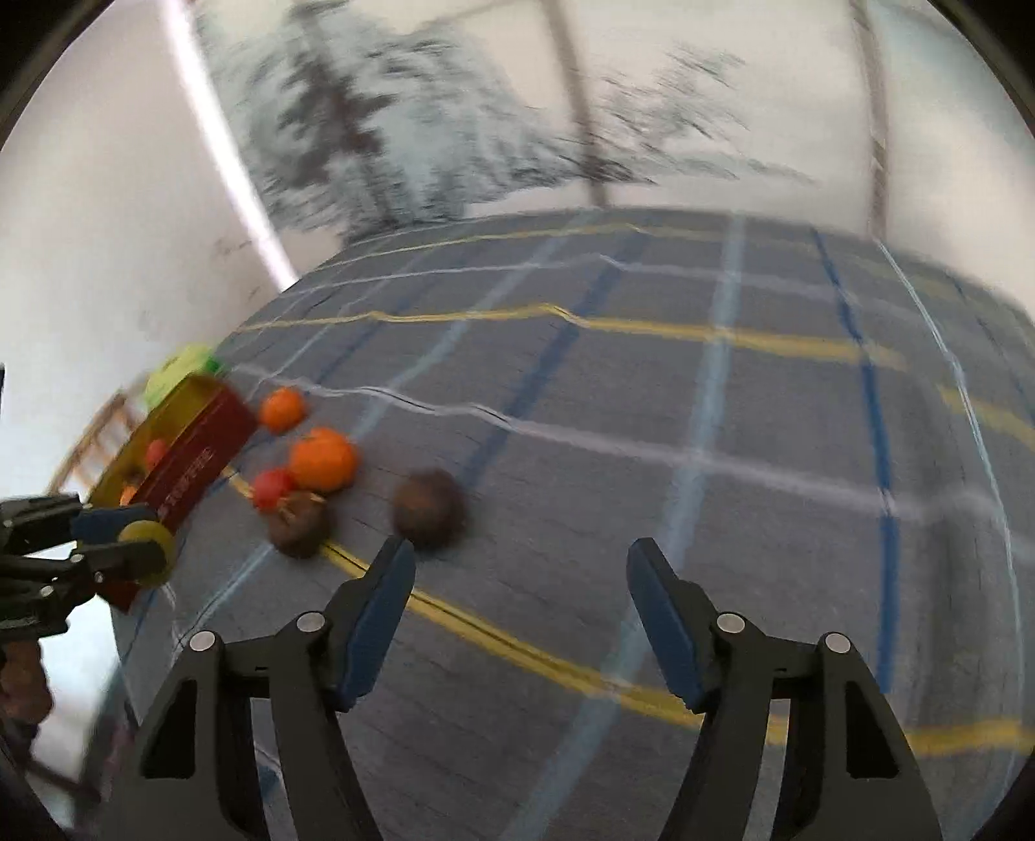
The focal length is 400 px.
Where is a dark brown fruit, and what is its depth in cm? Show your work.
Pixel: (429, 509)
Opposite edges: (392, 517), (465, 504)
Size in pixels = sqrt((465 - 392)**2 + (517 - 504)**2) = 74 px
Real size ~ 3.3 cm
Depth = focal length * real size / size in pixels = 400 * 3.3 / 74 = 17.8 cm
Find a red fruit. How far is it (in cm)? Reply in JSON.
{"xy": [271, 486], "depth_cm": 19.9}
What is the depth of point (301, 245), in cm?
95.4
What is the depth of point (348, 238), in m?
0.880
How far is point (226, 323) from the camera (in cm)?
97.2
